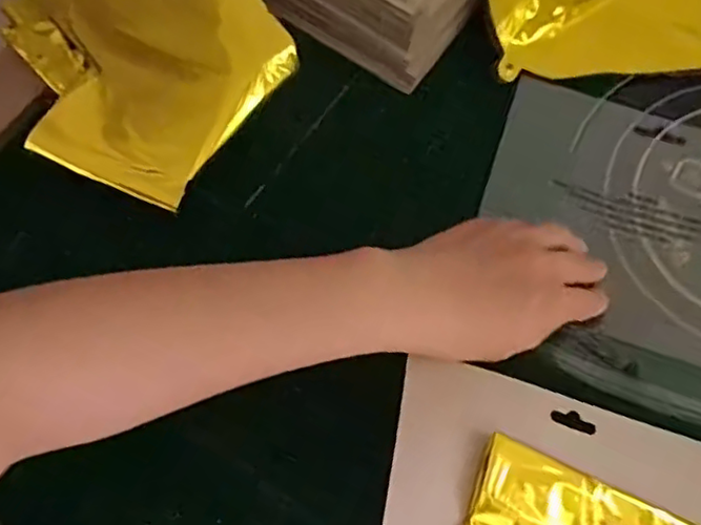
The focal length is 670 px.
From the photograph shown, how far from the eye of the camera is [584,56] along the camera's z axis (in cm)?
47.1

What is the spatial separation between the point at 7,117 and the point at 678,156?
445 millimetres

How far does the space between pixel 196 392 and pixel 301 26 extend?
26.8 cm

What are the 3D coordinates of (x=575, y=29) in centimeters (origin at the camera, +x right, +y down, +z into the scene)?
(15.5, -16.0, 47.4)

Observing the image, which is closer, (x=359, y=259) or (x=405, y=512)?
(x=405, y=512)

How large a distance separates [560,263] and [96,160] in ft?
0.90

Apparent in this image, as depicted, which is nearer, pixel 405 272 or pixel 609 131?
pixel 405 272

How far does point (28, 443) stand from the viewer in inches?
11.46

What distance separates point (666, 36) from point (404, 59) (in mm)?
189

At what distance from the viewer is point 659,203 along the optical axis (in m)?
0.44

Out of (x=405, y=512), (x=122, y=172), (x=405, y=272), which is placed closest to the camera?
(x=405, y=512)

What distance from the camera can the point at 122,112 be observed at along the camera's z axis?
414 mm

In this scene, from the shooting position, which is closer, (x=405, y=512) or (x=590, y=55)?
(x=405, y=512)

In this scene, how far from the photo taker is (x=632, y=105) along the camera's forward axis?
46.3 cm

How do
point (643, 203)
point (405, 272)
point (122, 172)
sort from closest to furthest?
point (405, 272) < point (122, 172) < point (643, 203)

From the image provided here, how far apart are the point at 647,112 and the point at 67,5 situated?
391mm

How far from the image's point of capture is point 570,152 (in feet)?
1.48

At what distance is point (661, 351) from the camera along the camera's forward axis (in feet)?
1.30

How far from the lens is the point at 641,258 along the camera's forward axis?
423 millimetres

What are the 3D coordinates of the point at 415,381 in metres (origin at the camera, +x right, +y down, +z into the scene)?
(0.033, 0.061, 0.342)

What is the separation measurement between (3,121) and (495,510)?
0.39 metres

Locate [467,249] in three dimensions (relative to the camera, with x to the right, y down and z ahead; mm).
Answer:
(60, -6, 348)

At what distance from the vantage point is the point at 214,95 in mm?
431
